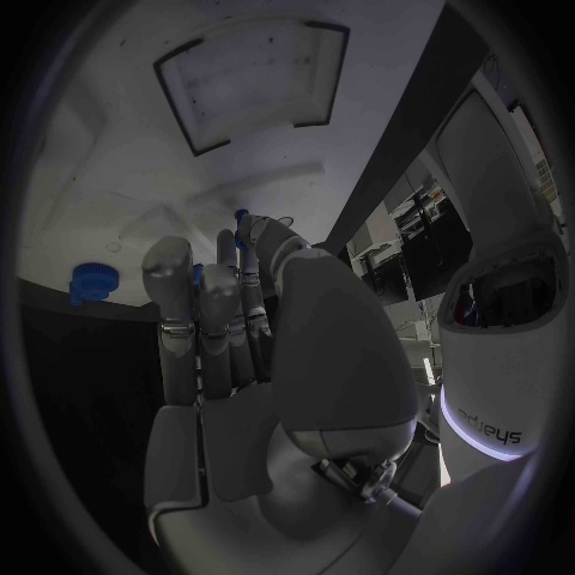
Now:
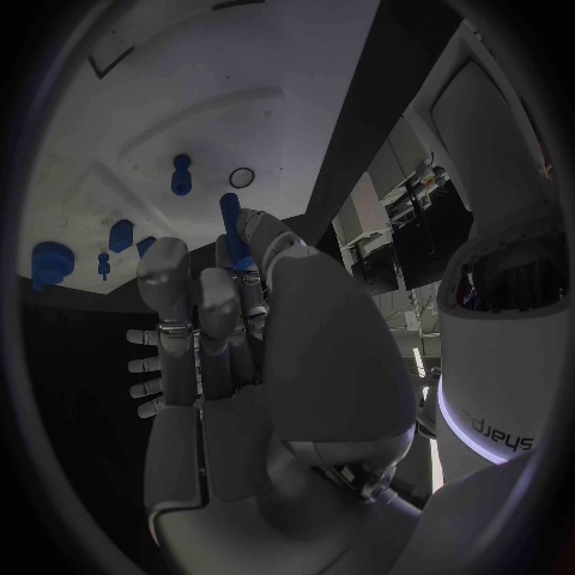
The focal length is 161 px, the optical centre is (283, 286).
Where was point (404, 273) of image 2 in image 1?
[413, 284]
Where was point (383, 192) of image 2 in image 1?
[393, 206]
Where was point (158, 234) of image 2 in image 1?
[205, 262]
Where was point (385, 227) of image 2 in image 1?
[394, 237]
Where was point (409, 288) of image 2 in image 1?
[418, 298]
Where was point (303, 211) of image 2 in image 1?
[324, 239]
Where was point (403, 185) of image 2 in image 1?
[411, 198]
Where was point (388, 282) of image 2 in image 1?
[398, 293]
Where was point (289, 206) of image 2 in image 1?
[314, 238]
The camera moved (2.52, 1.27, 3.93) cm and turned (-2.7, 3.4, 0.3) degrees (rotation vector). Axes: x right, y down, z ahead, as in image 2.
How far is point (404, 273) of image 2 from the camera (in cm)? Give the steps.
In image 1: (413, 284)
Lens distortion: too large to triangulate
Estimated depth ≈ 91.8 cm
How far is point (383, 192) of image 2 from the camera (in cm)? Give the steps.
In image 1: (393, 206)
Lens distortion: too large to triangulate
Estimated depth ≈ 80.1 cm
